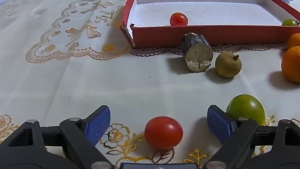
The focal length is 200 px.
Input: gripper aperture needed for the red cherry tomato located at (163, 133) (mm)? A rough figure will do. Format: JSON
Output: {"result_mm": 27}
Input: So how far away from us is the tablecloth located at (55, 76) in this picture (mm)? A rough figure will do. Format: JSON
Output: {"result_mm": 213}
